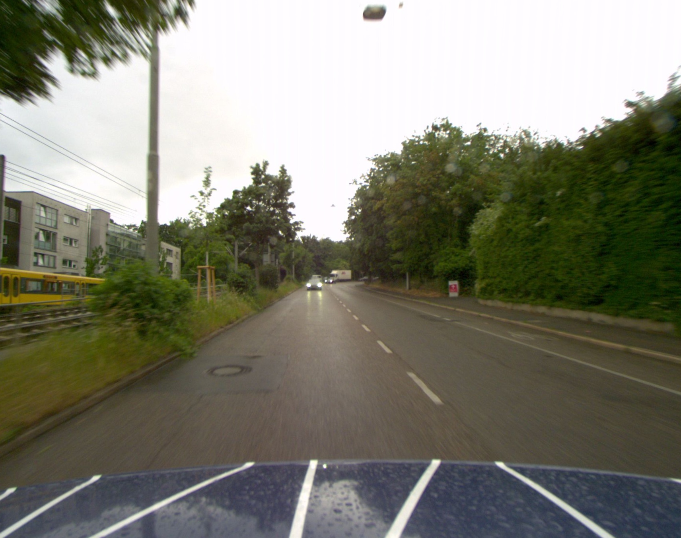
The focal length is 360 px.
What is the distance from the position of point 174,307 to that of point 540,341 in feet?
30.8

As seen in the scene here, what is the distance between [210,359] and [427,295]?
22758 millimetres

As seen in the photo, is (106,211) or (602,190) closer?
(602,190)

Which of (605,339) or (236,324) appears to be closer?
(605,339)

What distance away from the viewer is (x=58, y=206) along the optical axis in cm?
3997

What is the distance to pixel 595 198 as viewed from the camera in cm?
1116

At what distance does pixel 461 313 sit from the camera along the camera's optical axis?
1644 cm

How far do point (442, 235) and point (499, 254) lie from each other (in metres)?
11.3

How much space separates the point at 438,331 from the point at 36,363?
32.0 feet

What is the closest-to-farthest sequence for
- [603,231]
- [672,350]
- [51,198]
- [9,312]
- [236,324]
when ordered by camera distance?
1. [9,312]
2. [672,350]
3. [603,231]
4. [236,324]
5. [51,198]

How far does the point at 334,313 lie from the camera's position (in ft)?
53.5

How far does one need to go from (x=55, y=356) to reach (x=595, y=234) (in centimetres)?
1314

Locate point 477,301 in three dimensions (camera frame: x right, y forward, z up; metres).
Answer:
(7.61, 21.23, -1.85)

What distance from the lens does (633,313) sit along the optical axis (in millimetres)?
10111

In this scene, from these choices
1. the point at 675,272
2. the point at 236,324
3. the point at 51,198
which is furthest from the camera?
the point at 51,198

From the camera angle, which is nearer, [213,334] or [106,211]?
[213,334]

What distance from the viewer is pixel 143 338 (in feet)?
22.5

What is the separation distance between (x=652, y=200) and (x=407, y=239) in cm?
2430

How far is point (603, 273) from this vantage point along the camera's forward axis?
35.9 ft

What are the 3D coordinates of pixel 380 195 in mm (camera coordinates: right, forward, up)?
(3953, 39861, 7910)

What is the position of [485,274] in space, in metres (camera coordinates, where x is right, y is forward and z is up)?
(7.12, 18.82, -0.29)

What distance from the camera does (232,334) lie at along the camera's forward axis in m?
10.9

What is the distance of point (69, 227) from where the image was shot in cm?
4169
